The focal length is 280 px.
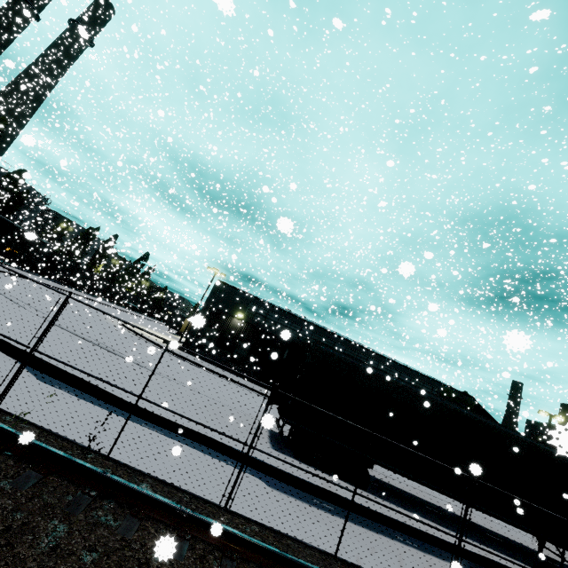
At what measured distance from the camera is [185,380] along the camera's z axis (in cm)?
1531

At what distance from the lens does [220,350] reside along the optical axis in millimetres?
28281

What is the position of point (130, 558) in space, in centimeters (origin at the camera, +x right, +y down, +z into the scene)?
(-159, 285, 294)

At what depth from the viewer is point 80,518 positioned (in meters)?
3.15

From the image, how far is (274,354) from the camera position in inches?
264

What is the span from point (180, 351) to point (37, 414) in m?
23.1

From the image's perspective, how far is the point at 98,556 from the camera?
110 inches

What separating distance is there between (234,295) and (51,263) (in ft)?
116

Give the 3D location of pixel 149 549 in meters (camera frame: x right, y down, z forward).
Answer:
(-1.49, 2.95, 3.15)

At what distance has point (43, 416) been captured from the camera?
17.0 ft

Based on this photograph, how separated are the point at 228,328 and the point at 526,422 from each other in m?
76.8

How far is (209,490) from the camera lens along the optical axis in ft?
17.2

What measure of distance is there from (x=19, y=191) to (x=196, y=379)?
53651mm

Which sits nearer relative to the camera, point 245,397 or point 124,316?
point 245,397

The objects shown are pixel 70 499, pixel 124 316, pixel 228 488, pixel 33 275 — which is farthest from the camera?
pixel 124 316

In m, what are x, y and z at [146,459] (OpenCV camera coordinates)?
(-2.57, 3.28, 5.32)

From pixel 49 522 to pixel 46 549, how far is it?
0.37 m

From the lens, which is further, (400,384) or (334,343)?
(334,343)

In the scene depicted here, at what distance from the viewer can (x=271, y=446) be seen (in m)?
9.21

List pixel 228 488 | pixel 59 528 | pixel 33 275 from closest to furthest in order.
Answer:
pixel 59 528 < pixel 228 488 < pixel 33 275

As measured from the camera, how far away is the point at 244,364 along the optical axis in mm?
28297

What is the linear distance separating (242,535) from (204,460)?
3008 mm

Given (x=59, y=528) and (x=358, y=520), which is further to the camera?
(x=358, y=520)
